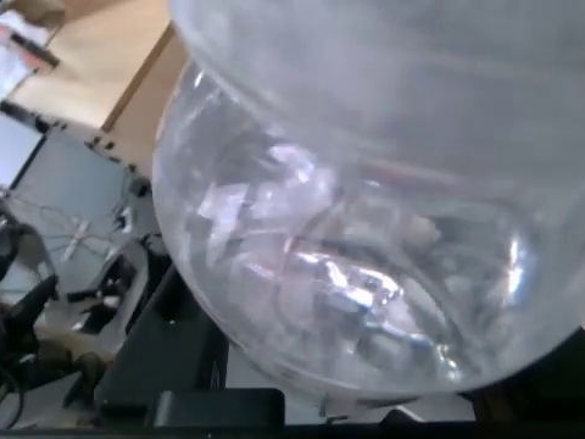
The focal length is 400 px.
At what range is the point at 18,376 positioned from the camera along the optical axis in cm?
52.7

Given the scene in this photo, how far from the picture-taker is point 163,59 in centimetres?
73.9

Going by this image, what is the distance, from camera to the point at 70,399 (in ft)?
1.93

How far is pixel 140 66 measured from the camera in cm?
72.9

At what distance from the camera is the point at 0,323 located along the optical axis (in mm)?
513

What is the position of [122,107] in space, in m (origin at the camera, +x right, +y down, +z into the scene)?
(-0.309, -0.204, 0.727)

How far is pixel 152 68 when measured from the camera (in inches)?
28.88

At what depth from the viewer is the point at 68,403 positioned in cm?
58.6

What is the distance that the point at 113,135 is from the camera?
2.397ft

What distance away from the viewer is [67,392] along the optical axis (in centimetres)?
58.2
